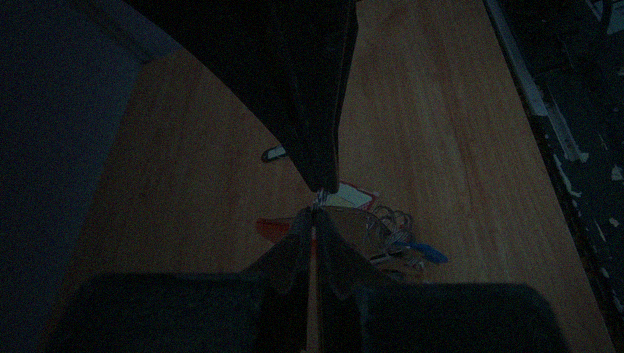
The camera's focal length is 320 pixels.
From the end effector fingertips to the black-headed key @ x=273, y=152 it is 30.8 cm.
